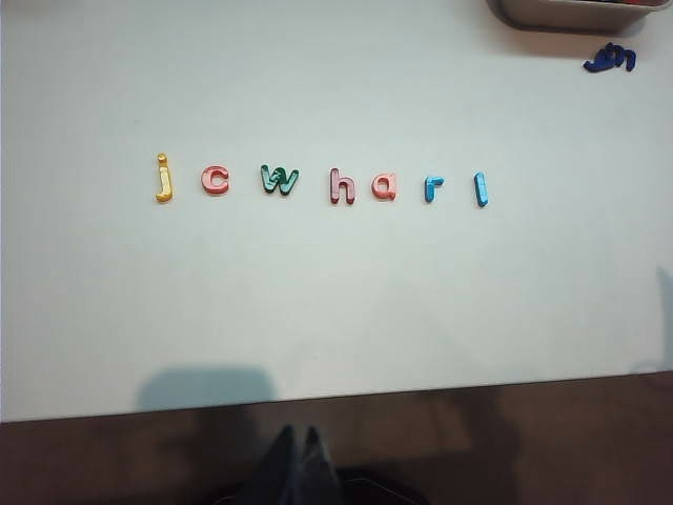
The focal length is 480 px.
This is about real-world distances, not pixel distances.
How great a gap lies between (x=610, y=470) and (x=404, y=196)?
2.938 ft

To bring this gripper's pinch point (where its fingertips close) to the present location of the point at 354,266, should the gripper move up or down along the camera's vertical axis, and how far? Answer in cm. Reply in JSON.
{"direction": "up", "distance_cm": 2.7}

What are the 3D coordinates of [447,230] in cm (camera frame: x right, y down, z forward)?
(9.1, -2.0, 42.8)

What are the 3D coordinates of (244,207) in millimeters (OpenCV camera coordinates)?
(-86, -39, 406)

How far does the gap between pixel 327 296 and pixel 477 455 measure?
2.364 feet

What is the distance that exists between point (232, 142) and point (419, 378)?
0.258 metres

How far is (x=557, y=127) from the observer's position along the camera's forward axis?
487 millimetres

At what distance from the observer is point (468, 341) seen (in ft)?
1.302

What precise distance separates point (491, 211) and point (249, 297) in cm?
23.2

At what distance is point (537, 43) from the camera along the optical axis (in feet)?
1.711

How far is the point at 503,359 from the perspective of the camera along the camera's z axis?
0.396 metres

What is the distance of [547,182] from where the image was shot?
0.462 m

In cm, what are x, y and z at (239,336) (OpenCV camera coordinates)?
(-8.2, 6.4, 37.0)

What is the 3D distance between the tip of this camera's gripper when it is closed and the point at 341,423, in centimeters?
85.4

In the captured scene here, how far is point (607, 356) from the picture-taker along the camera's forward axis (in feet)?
1.349

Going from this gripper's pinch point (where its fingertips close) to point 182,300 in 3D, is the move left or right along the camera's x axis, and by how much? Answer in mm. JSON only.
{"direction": "left", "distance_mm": 118}

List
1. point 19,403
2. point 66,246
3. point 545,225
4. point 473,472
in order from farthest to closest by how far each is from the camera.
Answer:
point 473,472 > point 545,225 > point 66,246 > point 19,403

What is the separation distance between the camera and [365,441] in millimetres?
926

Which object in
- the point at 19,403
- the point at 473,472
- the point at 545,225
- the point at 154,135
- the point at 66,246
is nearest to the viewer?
the point at 19,403

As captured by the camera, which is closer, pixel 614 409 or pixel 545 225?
pixel 545 225

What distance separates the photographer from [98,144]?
40.5 centimetres

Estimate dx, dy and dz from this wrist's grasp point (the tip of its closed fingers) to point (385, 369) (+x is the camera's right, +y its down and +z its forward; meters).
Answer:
(0.041, 0.054, 0.284)

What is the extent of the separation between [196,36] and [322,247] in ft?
0.794

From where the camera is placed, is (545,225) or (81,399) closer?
(81,399)

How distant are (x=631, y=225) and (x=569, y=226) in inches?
2.57

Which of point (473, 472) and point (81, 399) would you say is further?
point (473, 472)

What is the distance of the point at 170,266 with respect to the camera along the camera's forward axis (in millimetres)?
380
